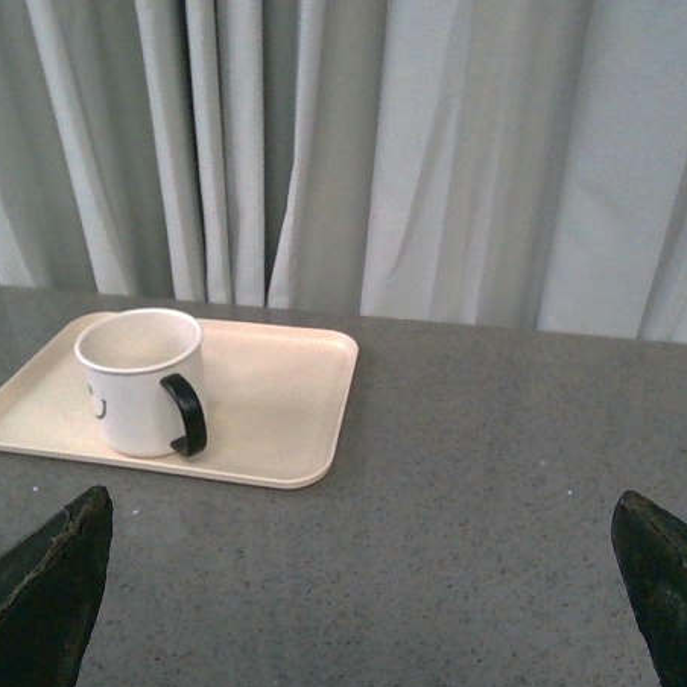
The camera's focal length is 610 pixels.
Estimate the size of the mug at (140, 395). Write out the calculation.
Real size ~ 11.9 cm
Edges: (136, 310), (144, 456)
Size in pixels = sqrt((144 - 136)**2 + (456 - 310)**2) = 146 px
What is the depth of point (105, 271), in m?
0.72
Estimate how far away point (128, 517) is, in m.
0.42
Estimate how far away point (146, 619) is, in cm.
35.7
